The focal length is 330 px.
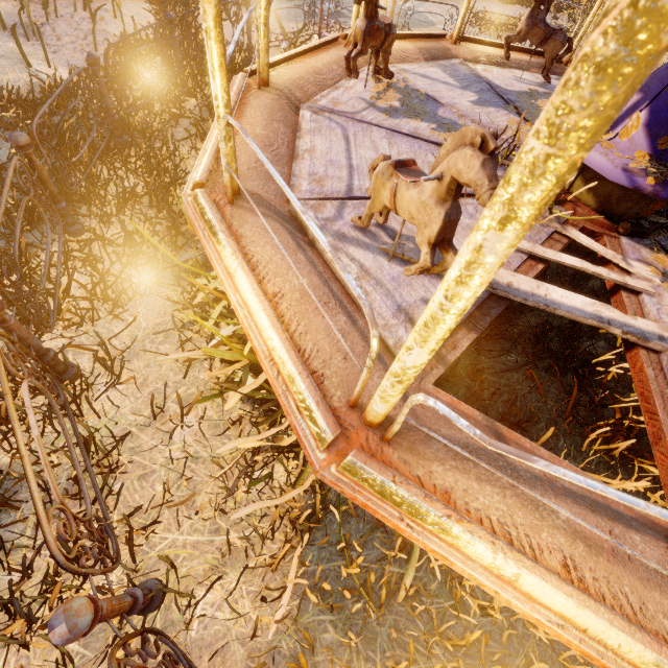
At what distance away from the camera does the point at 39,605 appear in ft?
7.09

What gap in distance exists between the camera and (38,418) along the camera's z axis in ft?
9.87

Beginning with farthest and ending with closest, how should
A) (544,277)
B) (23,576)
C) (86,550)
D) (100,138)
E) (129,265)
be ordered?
(100,138) > (544,277) > (129,265) > (23,576) > (86,550)

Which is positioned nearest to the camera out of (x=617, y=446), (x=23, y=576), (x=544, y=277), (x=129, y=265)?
(x=23, y=576)

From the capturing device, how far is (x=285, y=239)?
2.29 metres

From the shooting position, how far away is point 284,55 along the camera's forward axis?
3.86 meters

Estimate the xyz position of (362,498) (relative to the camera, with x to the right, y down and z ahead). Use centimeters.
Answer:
(13, 72, 146)

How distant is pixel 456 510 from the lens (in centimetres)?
141

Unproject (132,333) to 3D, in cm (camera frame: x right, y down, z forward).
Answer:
(-224, -1, 371)

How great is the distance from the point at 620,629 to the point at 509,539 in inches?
17.0

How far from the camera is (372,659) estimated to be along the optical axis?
219cm

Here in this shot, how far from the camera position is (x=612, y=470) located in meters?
2.77

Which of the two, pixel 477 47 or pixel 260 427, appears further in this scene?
pixel 477 47

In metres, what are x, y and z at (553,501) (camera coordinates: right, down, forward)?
(1.03, 0.78, 1.56)

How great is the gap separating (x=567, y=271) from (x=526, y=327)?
1224mm

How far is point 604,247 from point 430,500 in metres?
2.85

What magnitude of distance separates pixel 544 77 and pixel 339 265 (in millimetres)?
5929

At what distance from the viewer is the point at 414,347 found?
1.04 meters

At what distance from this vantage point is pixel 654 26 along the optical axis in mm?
399

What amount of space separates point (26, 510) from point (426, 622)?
9.95 ft

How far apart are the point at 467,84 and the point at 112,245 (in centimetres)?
523

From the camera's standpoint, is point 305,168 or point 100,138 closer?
point 305,168

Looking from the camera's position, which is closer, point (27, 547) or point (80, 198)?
point (27, 547)
